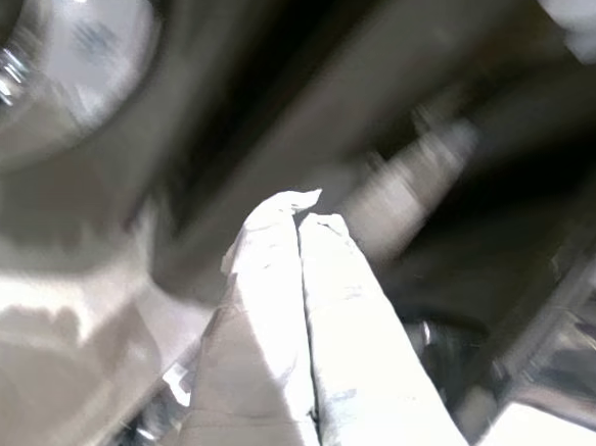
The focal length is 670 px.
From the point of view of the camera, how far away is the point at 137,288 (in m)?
0.951

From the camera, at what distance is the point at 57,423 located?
0.854 metres

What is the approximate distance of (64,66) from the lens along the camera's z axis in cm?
47.6

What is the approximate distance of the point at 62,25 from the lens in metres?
0.431

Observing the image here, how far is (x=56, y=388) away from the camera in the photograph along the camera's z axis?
2.847 ft

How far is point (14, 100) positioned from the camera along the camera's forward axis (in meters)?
0.511

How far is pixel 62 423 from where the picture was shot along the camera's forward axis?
85.6 cm
